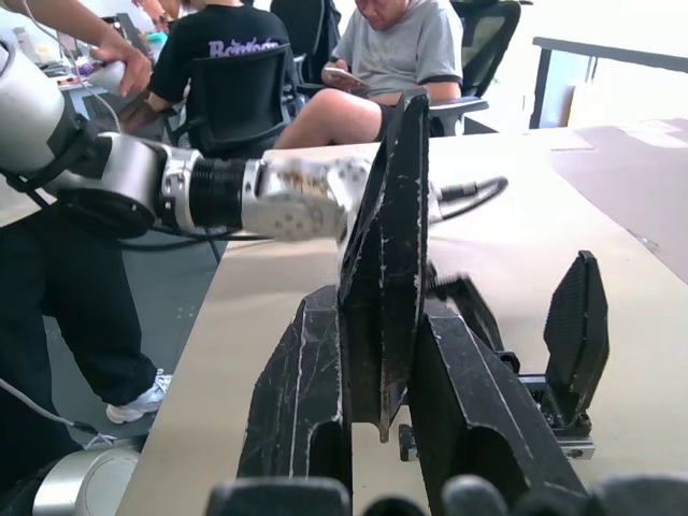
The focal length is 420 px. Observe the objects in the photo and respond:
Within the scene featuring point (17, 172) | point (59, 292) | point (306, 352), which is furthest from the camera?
point (59, 292)

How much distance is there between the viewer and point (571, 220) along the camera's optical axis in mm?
429

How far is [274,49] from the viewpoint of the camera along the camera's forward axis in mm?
1542

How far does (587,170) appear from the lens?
534 mm

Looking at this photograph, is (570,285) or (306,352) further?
(570,285)

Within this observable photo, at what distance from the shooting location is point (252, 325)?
0.337 m

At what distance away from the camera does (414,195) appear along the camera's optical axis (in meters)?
0.072

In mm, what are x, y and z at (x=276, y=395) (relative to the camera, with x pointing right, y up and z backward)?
(-11, -20, -62)

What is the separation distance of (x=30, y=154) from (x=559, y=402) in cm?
31.5

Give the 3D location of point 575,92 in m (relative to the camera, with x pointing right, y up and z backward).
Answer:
(0.812, 0.596, -1.501)

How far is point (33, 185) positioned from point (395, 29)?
1.342 meters

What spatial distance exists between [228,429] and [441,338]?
221mm

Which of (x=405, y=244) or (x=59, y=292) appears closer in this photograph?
(x=405, y=244)

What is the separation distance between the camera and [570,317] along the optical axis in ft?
0.507

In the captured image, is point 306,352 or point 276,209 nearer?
point 306,352

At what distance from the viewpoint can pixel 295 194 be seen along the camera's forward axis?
0.996 ft

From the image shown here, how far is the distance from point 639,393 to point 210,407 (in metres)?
0.261

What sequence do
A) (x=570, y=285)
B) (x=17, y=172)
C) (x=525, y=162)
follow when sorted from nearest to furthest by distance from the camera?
(x=570, y=285) → (x=17, y=172) → (x=525, y=162)

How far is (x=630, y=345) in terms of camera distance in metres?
0.283

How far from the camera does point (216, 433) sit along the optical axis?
251 millimetres

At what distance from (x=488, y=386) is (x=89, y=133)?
0.308 metres

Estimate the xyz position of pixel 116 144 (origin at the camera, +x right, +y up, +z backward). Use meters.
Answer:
(-0.160, 0.079, -0.287)
